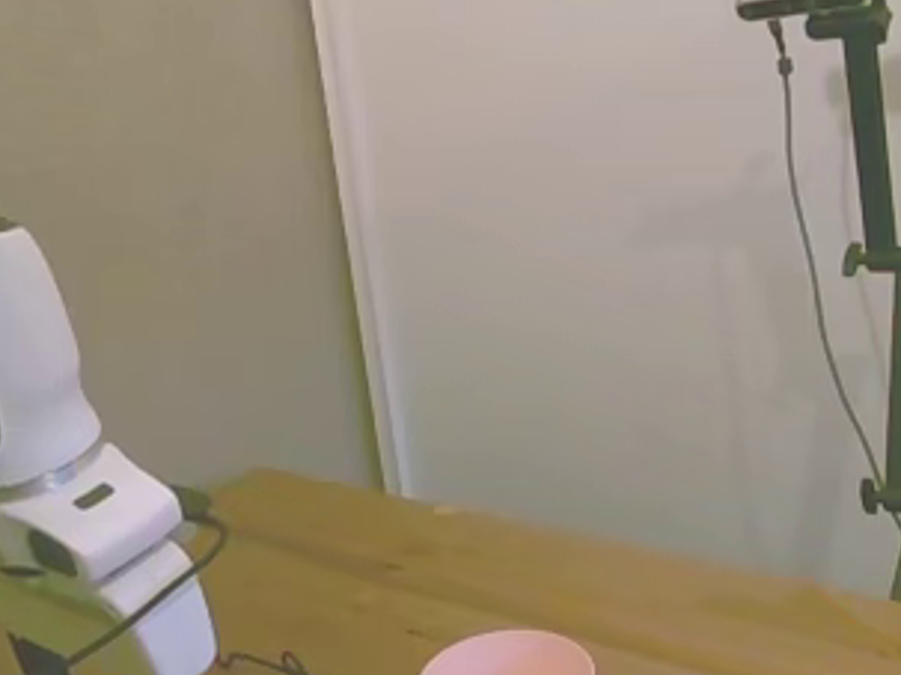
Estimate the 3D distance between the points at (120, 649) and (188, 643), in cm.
3.9
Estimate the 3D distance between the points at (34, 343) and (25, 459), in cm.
6.0
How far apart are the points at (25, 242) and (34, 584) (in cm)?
19.9
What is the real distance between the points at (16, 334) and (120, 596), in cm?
14.0
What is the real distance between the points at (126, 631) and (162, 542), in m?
0.049
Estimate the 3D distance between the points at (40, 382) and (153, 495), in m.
0.082
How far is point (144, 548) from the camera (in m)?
0.596
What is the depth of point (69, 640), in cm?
65.0
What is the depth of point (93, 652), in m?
0.637
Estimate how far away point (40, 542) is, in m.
0.589
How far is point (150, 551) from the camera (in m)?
0.605
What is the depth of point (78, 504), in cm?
59.8
